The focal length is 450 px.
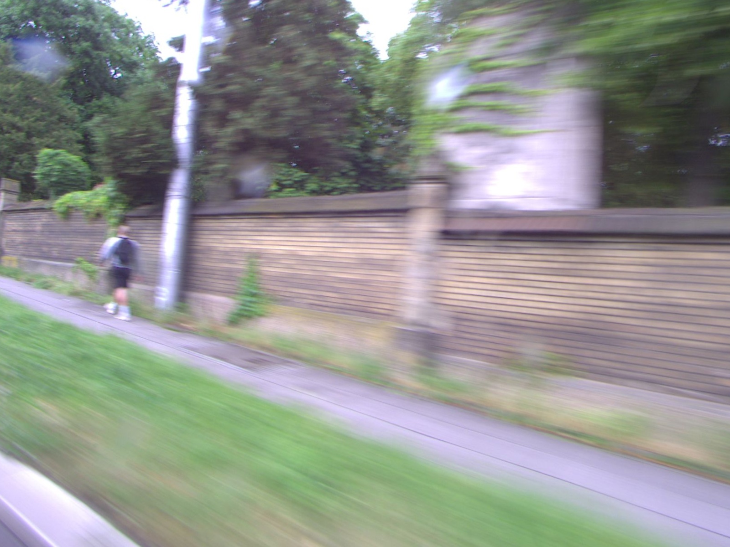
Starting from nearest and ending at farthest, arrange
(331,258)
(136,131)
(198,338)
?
(331,258)
(198,338)
(136,131)

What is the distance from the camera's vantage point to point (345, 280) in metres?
7.06

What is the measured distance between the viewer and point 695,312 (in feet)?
14.3

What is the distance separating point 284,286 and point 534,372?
14.5 feet

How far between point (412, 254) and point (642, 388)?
3110 mm

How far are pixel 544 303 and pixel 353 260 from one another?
9.72ft

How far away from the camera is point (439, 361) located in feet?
19.4

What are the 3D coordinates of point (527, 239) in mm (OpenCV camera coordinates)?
(1960, -395, 5363)

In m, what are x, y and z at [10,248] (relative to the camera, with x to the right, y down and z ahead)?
(-12.45, -0.85, 16.43)

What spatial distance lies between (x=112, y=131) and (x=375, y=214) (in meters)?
5.70

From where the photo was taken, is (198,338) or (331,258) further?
(198,338)

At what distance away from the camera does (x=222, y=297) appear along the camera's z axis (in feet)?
29.1

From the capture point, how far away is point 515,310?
17.8ft

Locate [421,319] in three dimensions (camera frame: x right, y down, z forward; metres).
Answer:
(0.76, 0.59, 5.98)

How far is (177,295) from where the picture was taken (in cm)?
938

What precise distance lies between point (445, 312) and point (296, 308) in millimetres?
2801

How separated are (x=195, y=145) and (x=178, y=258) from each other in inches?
90.2

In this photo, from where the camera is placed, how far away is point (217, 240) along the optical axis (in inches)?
360

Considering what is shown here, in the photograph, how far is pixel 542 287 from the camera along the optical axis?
526 cm

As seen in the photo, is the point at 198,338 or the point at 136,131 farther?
the point at 136,131

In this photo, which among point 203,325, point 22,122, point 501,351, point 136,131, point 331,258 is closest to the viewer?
point 501,351

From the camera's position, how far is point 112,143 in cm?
995

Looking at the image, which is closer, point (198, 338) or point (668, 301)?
point (668, 301)
